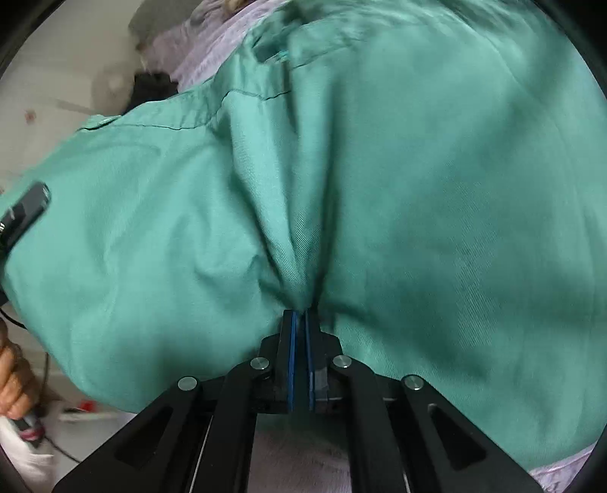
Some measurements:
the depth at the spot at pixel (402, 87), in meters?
That's 0.088 meters.

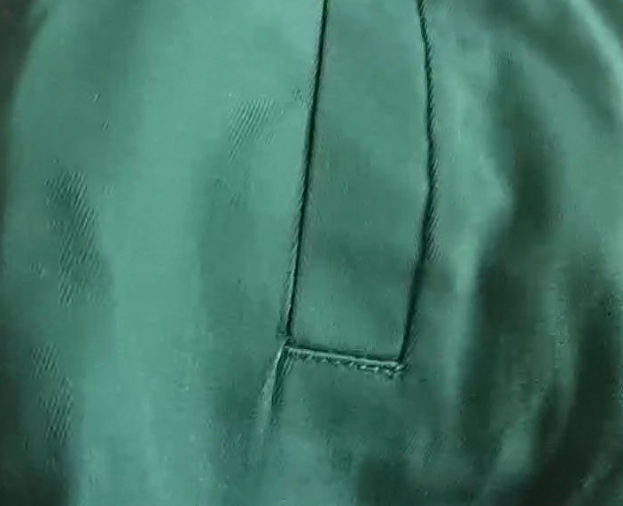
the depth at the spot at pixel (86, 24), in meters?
That's 0.086 meters.

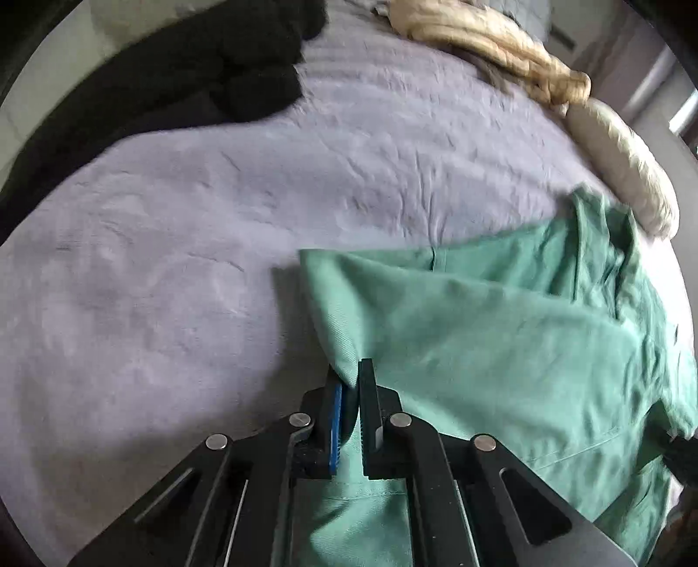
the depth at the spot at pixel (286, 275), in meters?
That's 0.136 meters.

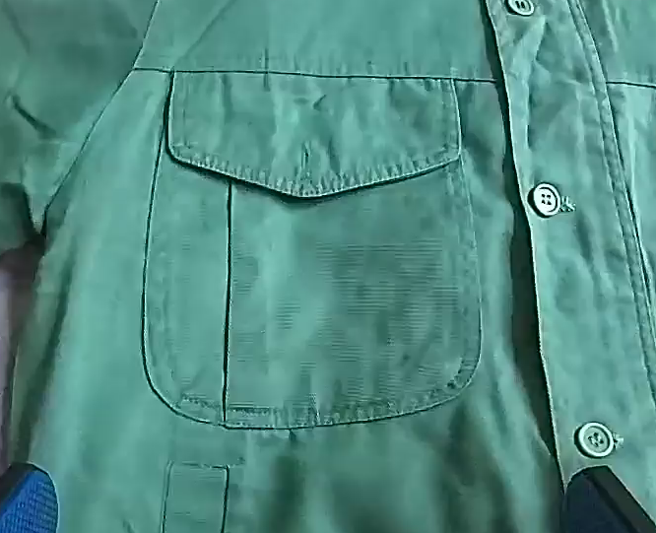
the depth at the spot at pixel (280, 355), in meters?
That's 0.214 meters.

